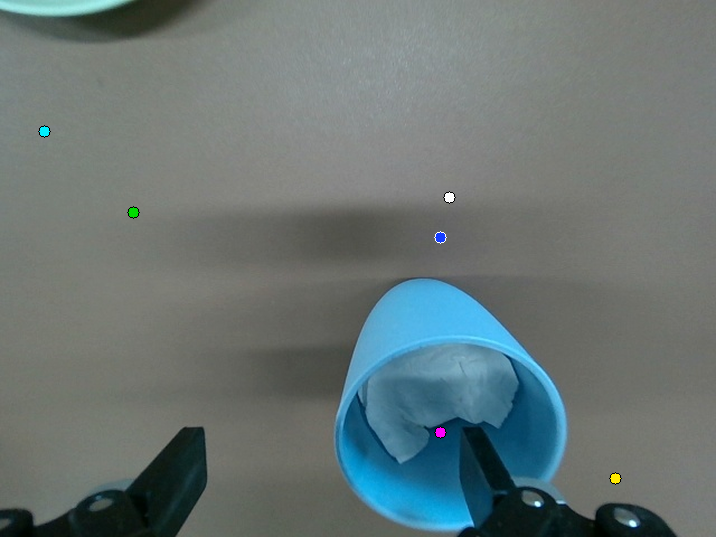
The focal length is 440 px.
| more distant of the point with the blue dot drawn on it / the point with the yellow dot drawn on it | point with the yellow dot drawn on it |
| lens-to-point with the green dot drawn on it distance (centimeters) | 23.5 |
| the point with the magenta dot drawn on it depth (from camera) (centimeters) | 20.3 |
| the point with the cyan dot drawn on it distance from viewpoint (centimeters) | 22.4 |
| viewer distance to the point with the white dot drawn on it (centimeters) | 22.7 |
